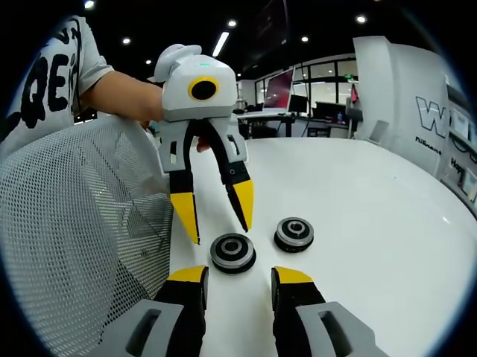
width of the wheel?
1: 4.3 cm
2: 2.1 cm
1: 4.3 cm
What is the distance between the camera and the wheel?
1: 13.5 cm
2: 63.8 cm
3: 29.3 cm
1: 13.5 cm
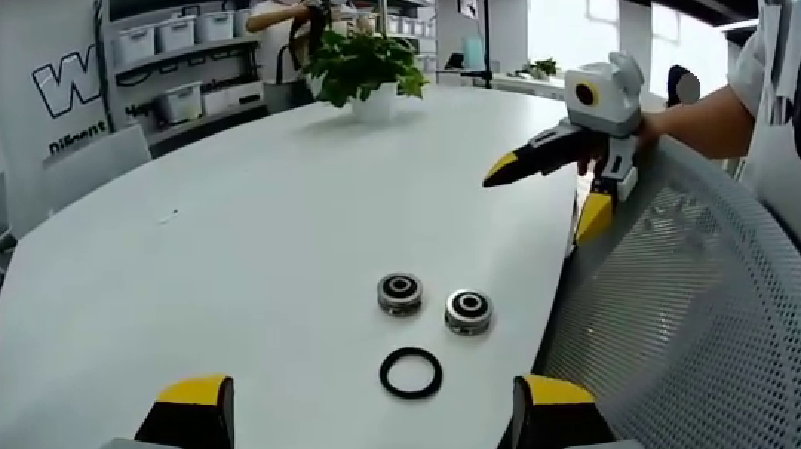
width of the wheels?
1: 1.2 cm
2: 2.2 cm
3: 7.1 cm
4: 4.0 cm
4: 4.0 cm
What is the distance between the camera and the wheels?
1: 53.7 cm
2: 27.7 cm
2: 27.7 cm
